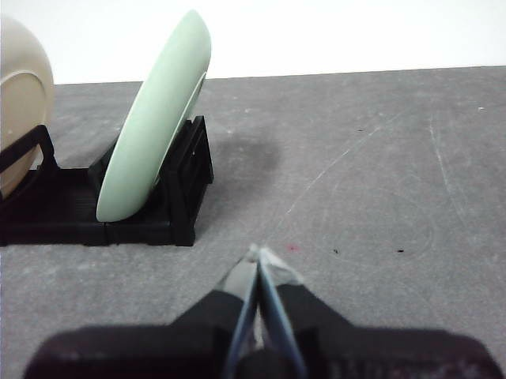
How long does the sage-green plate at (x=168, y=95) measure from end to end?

0.174 meters

